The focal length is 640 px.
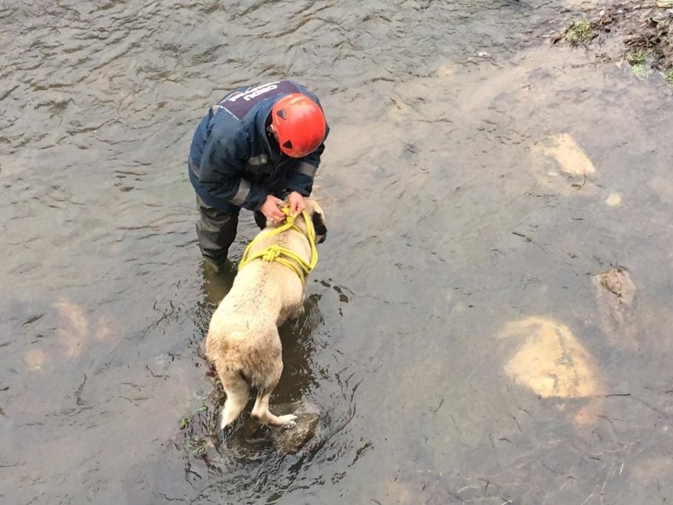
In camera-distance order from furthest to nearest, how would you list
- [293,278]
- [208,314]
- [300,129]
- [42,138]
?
[42,138] → [208,314] → [293,278] → [300,129]

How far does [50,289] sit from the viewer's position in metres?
5.90

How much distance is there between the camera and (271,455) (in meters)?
5.02

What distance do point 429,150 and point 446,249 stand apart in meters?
1.33

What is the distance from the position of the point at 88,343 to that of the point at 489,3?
659cm

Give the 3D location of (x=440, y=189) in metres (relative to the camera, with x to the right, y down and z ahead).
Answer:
(1.08, -0.66, 6.75)

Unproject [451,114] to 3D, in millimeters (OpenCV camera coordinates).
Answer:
(1310, -1581, 7387)

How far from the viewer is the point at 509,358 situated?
18.4ft

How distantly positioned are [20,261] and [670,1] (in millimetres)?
8587

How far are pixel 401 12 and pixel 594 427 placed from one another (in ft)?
18.5

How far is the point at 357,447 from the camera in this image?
201 inches

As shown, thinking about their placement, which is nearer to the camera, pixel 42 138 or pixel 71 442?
pixel 71 442

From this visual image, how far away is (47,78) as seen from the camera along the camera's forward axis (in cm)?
745

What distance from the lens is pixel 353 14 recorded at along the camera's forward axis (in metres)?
8.29

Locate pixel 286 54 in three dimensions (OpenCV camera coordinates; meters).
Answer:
(-0.60, -2.39, 7.81)

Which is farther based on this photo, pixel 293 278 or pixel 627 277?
pixel 627 277

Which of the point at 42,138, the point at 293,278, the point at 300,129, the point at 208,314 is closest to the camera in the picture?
the point at 300,129

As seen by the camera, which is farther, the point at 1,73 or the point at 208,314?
the point at 1,73

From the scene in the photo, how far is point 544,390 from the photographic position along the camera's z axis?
17.7 feet

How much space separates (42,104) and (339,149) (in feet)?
11.1

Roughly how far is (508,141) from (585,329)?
239cm

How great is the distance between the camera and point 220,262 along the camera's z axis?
602 centimetres

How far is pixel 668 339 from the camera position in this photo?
5.67 m
